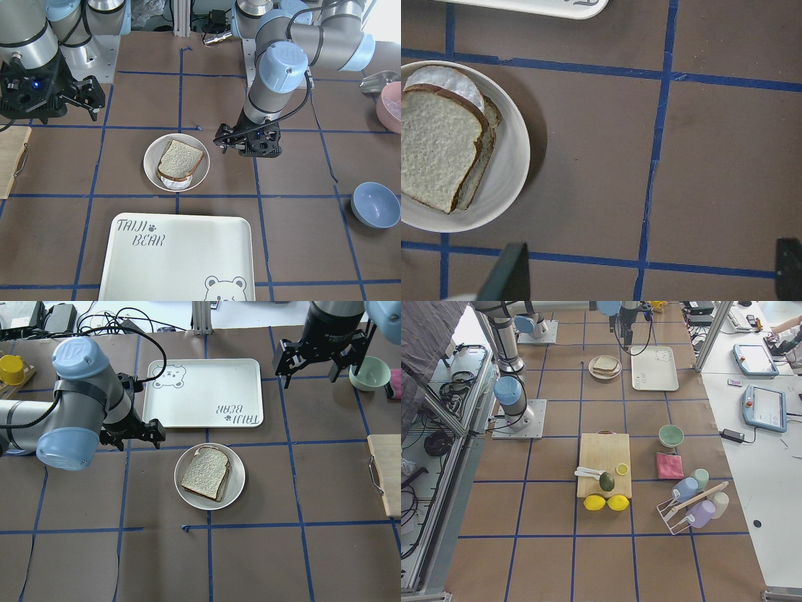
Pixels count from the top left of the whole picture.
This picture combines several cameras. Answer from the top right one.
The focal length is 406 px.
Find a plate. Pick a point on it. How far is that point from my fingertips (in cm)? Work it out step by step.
Where the fingertips would meet: at (649, 249), depth: about 16.0 cm
Plate: at (513, 155), depth: about 46.7 cm
Forward = object depth - fingertip depth = 46.7 - 16.0 = 30.7 cm
Right of the fingertips: about -13.4 cm
Down from the fingertips: about 0.2 cm
Total distance = sqrt(forward^2 + right^2 + down^2) = sqrt(30.7^2 + (-13.4)^2 + 0.2^2) = 33.5 cm
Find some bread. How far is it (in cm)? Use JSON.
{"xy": [425, 142], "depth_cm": 43.1}
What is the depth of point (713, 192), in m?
0.484
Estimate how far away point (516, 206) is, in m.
0.490
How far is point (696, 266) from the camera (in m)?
0.503
